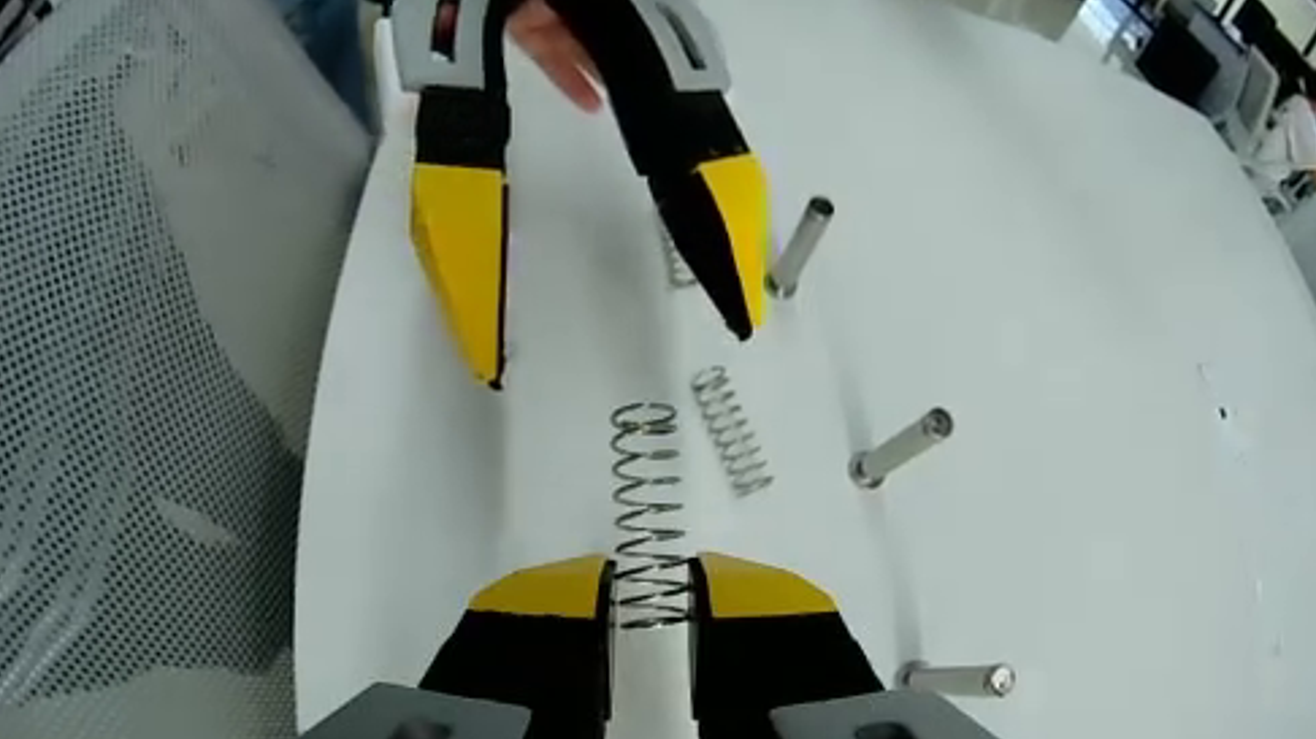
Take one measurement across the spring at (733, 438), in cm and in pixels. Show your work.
True size ≈ 5.4 cm
Endpoints: (704, 372), (757, 491)
Size in the image = √((757 − 704)² + (491 − 372)²) = 130 px
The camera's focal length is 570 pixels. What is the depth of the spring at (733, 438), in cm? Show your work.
Distance from the camera = focal length × true size / size in the image = 570 × 5.4 / 130 = 23.7 cm
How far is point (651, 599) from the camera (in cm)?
11.1
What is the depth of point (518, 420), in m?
0.22
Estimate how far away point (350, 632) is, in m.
0.17
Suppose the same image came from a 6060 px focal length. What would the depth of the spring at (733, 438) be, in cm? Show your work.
Distance from the camera = focal length × true size / size in the image = 6060 × 5.4 / 130 = 251.7 cm
